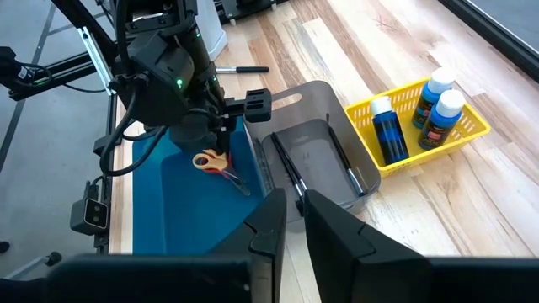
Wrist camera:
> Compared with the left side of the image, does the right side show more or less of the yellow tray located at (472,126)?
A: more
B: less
A
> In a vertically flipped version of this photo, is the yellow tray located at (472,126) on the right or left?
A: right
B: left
A
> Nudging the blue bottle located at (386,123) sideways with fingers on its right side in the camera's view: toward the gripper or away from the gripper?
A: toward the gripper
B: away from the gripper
A
